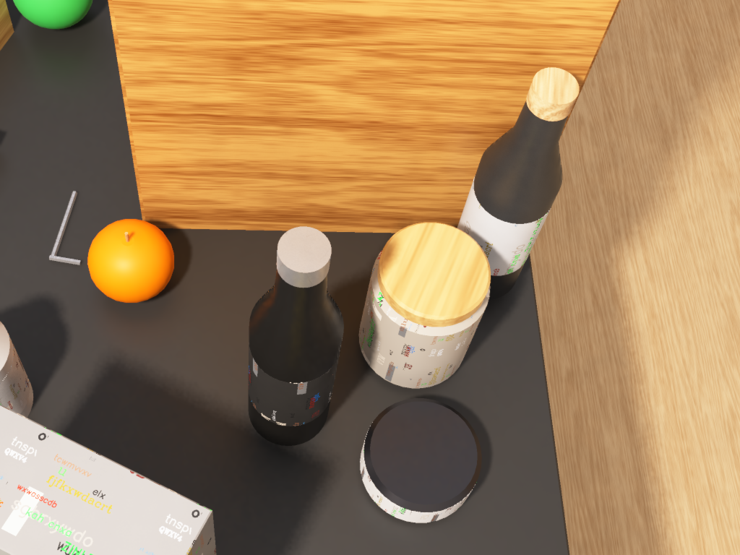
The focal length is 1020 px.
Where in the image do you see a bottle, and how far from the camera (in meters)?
[519, 179], 0.697 meters

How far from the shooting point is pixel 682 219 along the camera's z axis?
5.605 feet

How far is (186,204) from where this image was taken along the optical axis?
801mm

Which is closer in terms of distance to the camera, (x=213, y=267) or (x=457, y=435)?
(x=457, y=435)

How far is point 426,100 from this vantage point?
2.308 feet

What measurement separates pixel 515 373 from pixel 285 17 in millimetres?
336

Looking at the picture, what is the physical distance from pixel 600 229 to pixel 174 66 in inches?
44.81

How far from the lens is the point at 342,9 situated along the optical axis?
0.624 meters

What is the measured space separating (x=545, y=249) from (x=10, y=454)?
1229 millimetres

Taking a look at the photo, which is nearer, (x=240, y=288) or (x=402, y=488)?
(x=402, y=488)

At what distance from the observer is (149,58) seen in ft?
2.145

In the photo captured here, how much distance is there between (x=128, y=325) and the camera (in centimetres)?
78.4

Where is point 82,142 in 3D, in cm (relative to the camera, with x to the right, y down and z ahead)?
(-24.3, -11.5, 86.4)

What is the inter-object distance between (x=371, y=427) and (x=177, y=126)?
0.254 m

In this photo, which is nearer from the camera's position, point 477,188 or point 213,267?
point 477,188

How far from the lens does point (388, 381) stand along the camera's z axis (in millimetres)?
778

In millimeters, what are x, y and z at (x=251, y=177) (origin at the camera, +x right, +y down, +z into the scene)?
(-90, -76, 774)

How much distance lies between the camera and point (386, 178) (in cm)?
78.2

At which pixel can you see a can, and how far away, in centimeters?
(420, 460), 71.9 centimeters
